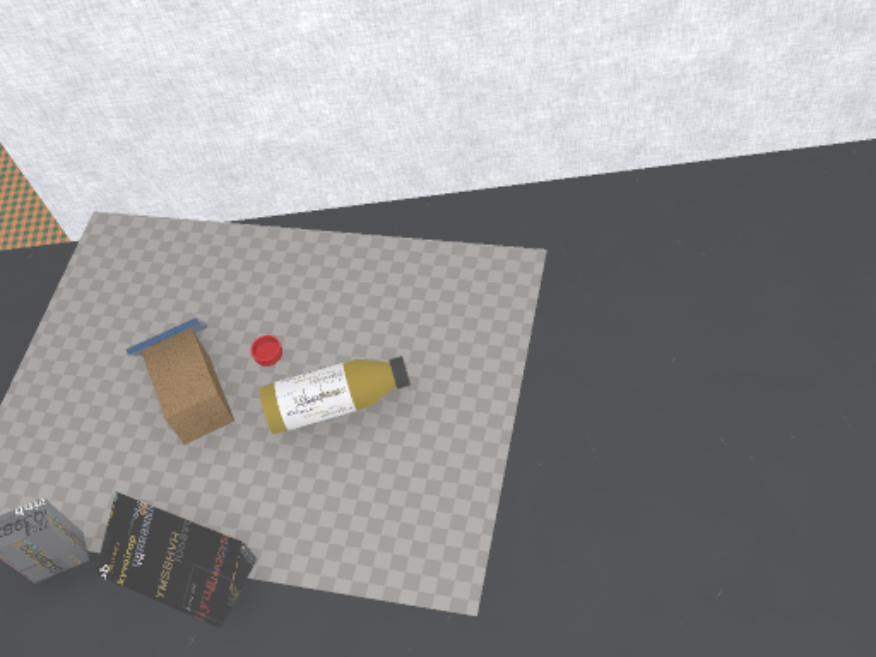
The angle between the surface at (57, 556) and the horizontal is 90°.
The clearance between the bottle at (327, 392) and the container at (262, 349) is 0.041 m.
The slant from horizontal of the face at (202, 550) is 32°.
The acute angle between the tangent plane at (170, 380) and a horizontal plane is 0°.
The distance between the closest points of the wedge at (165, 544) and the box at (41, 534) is 0.012 m.
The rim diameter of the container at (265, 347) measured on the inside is 0.028 m.
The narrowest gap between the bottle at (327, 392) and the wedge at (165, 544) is 0.111 m.
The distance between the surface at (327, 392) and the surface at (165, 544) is 0.201 m.
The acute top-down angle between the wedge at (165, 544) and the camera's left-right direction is 24°.
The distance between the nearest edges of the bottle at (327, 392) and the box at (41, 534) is 0.201 m.
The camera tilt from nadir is 34°.
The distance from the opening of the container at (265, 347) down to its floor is 0.010 m.
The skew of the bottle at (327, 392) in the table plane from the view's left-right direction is 14°.
